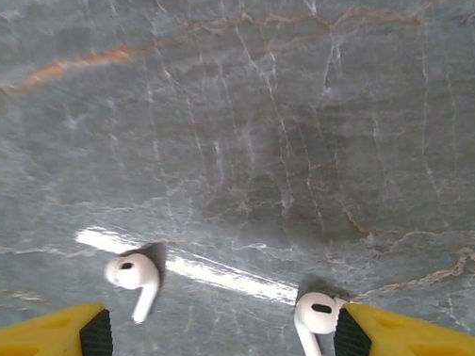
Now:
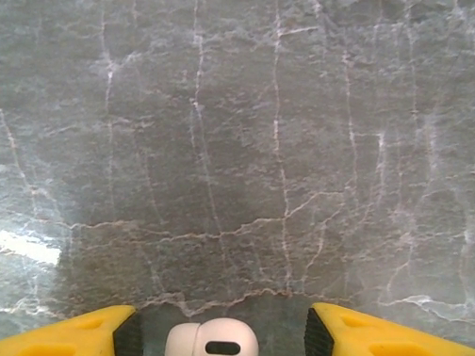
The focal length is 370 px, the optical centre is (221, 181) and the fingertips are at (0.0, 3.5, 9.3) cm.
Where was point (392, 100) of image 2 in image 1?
[219, 122]
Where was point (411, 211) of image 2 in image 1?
[242, 188]
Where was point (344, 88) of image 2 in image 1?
[189, 118]
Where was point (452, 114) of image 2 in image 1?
[260, 126]
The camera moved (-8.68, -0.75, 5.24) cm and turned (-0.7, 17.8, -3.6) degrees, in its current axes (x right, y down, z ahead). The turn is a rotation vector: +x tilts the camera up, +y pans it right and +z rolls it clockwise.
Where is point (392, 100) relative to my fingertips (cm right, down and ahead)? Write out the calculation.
Match in image 1: (219, 122)
Lens distortion: small
Corrected for the turn = (219, 122) rotated by (0.7, -17.8, 3.6) degrees = (104, 110)
Parallax in x = 104 − 392 = -288 px
Pixels from centre = 104 − 221 = -117 px
Depth = (focal length × move right − pixels from centre × move ahead) ÷ parallax = (370 × (-8.68) − (-117) × 5.24) ÷ (-288) = (-3211.6 − (-613.08)) ÷ (-288) = -2598.52 ÷ (-288) = 9.0 cm
Right of the camera = (x − centre x) × depth ÷ focal length = (392 − 221) × 9.0 ÷ 370 = 4.2 cm
Down from the camera = (y − centre y) × depth ÷ focal length = (100 − 181) × 9.0 ÷ 370 = -2.0 cm
From the fingertips = (right, down, depth) − fingertips = (4.2, -2.0, 9.0) − (0.0, 3.5, 9.3) = (4.2, -5.5, -0.3) cm
Would closing now pinch that exact spot? no
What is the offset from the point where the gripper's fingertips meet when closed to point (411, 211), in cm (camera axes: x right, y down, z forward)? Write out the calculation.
Match in image 1: (242, 188)
Lens distortion: small
Corrected for the turn = (242, 188) rotated by (0.7, -17.8, 3.6) degrees = (125, 181)
Parallax in x = 125 − 411 = -286 px
Pixels from centre = 125 − 221 = -96 px
Depth = (focal length × move right − pixels from centre × move ahead) ÷ parallax = (370 × (-8.68) − (-96) × 5.24) ÷ (-286) = (-3211.6 − (-503.04)) ÷ (-286) = -2708.56 ÷ (-286) = 9.5 cm
Right of the camera = (x − centre x) × depth ÷ focal length = (411 − 221) × 9.5 ÷ 370 = 4.9 cm
Down from the camera = (y − centre y) × depth ÷ focal length = (211 − 181) × 9.5 ÷ 370 = 0.8 cm
From the fingertips = (right, down, depth) − fingertips = (4.9, 0.8, 9.5) − (0.0, 3.5, 9.3) = (4.9, -2.7, 0.2) cm
Would closing now pinch that exact spot? no
